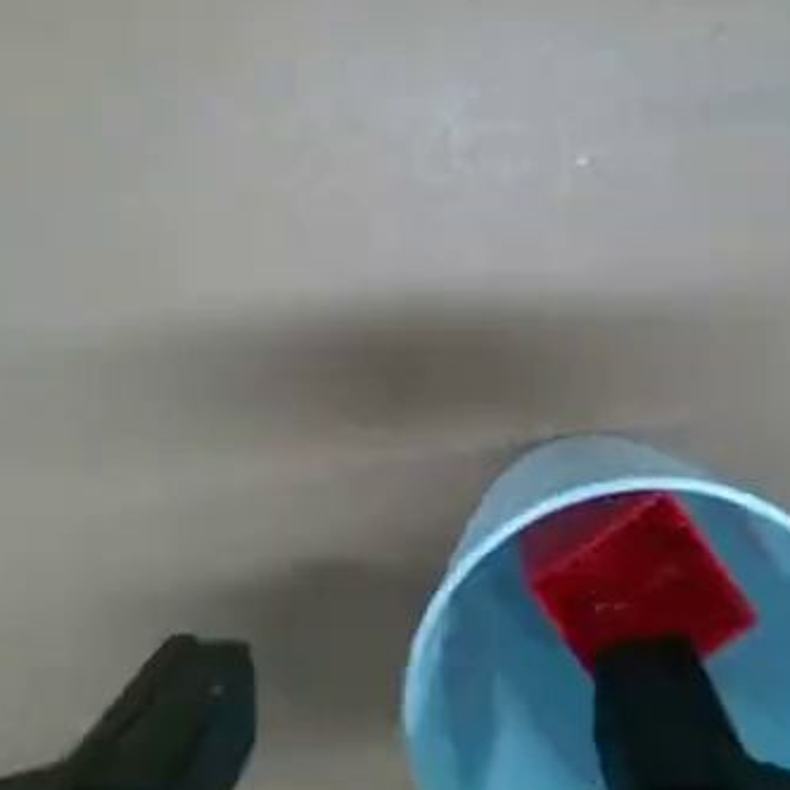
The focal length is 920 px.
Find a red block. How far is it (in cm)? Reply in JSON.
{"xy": [620, 565], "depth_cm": 16.6}
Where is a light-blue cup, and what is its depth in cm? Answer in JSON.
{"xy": [494, 689], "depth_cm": 18.7}
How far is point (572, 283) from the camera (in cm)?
21.5
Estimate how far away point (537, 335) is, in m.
0.22
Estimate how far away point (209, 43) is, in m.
0.21
